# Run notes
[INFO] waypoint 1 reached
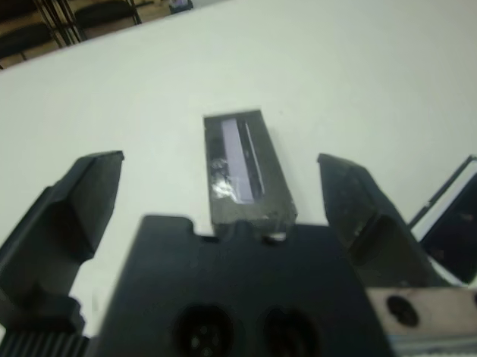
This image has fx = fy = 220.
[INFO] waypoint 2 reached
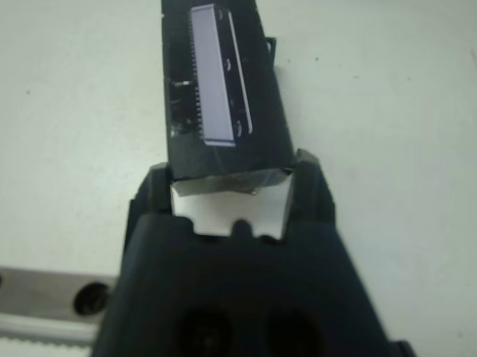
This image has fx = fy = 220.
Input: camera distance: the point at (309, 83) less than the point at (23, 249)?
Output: no
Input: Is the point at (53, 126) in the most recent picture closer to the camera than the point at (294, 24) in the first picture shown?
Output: yes
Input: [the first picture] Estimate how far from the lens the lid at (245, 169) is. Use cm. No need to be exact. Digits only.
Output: 16
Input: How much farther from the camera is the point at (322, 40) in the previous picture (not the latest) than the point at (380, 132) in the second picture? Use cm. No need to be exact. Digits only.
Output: 20
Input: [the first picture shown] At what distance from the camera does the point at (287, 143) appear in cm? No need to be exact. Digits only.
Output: 21
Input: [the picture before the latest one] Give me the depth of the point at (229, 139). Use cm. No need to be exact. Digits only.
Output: 18
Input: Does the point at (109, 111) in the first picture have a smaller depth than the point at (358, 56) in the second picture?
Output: no
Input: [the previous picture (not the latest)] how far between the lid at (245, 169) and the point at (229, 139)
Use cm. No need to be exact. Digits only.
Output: 3
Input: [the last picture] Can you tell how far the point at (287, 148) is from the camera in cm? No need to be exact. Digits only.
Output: 10
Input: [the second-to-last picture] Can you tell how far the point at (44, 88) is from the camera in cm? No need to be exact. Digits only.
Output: 29
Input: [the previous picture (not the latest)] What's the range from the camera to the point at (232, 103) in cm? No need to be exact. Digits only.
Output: 25
